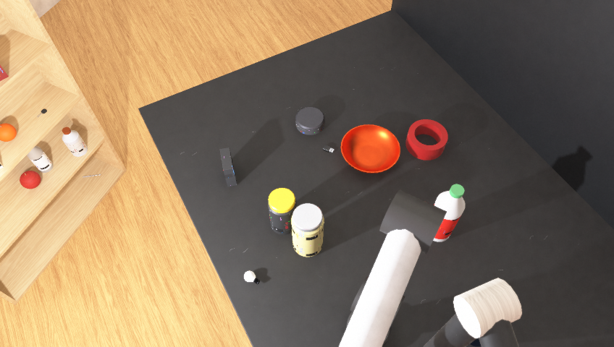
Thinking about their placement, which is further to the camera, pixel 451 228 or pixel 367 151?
pixel 367 151

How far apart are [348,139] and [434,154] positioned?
24.0 centimetres

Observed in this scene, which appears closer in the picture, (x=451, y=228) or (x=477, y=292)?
(x=477, y=292)

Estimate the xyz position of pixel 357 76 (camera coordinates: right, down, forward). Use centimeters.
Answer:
(16.0, -31.0, 154.7)

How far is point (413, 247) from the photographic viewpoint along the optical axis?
29.48 inches

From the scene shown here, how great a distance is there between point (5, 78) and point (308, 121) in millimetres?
1006

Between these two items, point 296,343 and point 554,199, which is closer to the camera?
point 296,343

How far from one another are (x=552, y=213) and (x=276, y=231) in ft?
2.380

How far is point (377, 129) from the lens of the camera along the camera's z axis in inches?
54.69

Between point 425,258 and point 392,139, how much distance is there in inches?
13.87

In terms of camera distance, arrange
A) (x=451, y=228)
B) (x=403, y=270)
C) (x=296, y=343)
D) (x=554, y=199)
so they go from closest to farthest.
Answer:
1. (x=403, y=270)
2. (x=296, y=343)
3. (x=451, y=228)
4. (x=554, y=199)

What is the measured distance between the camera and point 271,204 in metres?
1.145

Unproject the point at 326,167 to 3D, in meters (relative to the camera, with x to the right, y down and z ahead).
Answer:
(0.056, -0.017, 1.358)

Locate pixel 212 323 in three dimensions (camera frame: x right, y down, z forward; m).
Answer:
(-0.378, 0.601, 1.945)

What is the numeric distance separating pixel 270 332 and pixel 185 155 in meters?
0.561

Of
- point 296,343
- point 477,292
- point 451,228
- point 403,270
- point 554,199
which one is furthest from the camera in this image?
point 554,199

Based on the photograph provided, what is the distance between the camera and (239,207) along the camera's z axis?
4.229 ft

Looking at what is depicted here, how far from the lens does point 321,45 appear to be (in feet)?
5.330

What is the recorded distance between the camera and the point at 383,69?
1.562 m

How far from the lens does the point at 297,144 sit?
4.600 feet

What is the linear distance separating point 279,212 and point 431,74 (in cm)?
73.7

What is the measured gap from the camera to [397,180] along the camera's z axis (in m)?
1.334

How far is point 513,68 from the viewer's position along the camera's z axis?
1.325 metres
